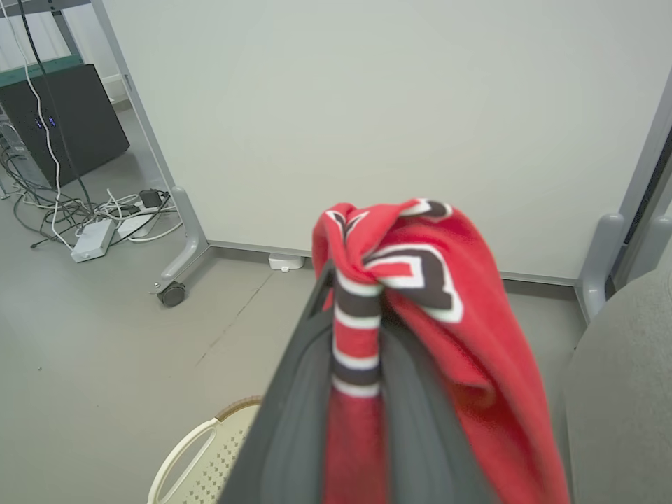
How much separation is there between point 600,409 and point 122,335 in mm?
930

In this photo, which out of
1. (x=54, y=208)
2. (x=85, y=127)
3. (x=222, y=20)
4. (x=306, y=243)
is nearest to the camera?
(x=222, y=20)

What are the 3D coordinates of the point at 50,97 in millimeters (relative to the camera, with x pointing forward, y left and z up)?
(1582, 1308, 706)

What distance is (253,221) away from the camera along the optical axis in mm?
872

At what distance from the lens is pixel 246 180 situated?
799 mm

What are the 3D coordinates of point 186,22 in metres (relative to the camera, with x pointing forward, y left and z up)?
(0.620, 0.271, 0.417)

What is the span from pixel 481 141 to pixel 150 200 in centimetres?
121.4

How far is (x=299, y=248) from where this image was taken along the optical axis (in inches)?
34.50

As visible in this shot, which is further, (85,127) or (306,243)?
(85,127)

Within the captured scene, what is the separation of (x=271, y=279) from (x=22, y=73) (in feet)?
4.927

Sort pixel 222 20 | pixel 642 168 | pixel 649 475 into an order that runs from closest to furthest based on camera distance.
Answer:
1. pixel 649 475
2. pixel 642 168
3. pixel 222 20

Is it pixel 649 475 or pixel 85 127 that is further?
pixel 85 127

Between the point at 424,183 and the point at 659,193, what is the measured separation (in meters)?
0.396

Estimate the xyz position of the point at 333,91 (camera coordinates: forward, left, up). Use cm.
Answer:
(60.6, 0.5, 28.7)

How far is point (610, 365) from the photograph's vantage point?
33.6cm

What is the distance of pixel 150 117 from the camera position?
0.783 meters

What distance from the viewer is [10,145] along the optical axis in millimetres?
1520

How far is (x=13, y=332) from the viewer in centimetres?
89.9

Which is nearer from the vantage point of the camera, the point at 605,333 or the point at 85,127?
the point at 605,333

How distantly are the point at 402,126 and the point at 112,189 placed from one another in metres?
1.546

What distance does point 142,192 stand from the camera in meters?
1.312

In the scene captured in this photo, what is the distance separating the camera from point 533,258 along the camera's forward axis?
26.54 inches

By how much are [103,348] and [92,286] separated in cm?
28.8
